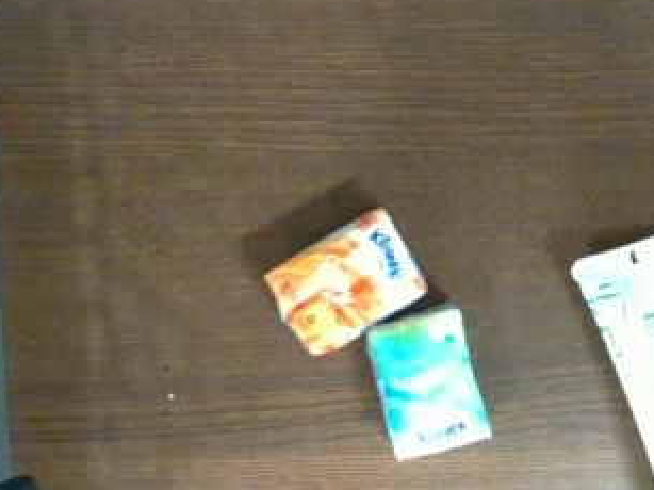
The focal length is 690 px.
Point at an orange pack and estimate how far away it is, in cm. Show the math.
Position in the image: (348, 280)
Edge pixels: (286, 321), (406, 248)
Size in pixels = sqrt((406 - 286)^2 + (321 - 248)^2) = 140 px
True size ≈ 7.6 cm
Distance from the camera = focal length * true size / size in pixels = 690 * 7.6 / 140 = 37.5 cm
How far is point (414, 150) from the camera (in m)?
0.397
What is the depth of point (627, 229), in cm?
40.2
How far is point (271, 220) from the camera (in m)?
0.395
